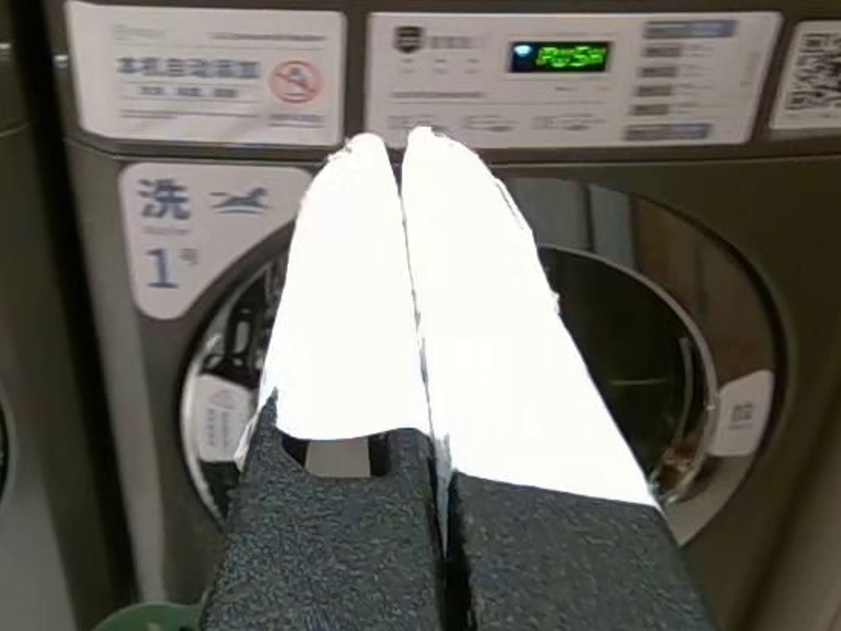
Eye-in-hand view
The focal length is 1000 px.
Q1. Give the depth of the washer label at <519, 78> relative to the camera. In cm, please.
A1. 69.2cm.

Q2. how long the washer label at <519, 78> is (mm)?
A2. 279mm.

